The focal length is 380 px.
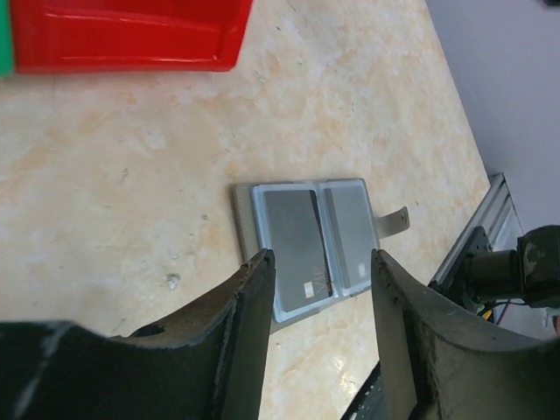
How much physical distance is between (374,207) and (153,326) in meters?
0.325

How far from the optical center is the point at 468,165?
584 millimetres

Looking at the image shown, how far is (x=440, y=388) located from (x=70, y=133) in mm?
209

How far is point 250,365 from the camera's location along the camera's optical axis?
0.344ft

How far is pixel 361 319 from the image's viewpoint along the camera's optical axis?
0.332 meters

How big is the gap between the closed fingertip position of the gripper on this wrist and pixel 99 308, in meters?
0.121

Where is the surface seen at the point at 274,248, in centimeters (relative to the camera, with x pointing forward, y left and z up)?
(26.5, 0.3, -2.7)

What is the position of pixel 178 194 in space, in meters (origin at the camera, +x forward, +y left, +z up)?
(0.238, 0.061, 0.009)

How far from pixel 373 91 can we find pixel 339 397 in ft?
1.043

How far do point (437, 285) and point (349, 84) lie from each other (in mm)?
253

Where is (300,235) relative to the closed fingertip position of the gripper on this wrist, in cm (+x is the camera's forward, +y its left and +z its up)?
(13.7, 0.1, 0.0)

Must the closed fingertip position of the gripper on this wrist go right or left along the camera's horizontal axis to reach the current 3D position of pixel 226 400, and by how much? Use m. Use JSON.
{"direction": "left", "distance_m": 0.028}

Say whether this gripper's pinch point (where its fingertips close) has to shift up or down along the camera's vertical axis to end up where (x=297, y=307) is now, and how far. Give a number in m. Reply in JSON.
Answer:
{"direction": "down", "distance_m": 0.050}

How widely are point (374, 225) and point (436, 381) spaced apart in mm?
298

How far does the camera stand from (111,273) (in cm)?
20.5

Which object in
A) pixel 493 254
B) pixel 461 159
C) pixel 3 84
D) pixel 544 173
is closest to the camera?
pixel 3 84

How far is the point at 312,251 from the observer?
290 millimetres

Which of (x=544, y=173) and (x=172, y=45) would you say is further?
(x=544, y=173)

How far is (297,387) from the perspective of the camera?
270mm

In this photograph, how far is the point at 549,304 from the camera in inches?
15.40

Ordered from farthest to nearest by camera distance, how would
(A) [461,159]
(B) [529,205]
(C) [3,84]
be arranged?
(B) [529,205], (A) [461,159], (C) [3,84]

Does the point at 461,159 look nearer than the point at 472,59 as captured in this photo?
Yes

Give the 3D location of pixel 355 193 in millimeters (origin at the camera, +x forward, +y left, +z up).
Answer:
(341, -70, 15)

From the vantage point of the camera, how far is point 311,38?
36.4cm

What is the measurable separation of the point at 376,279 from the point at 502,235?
604mm

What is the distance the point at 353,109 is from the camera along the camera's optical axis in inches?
15.23

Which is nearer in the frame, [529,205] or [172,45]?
[172,45]
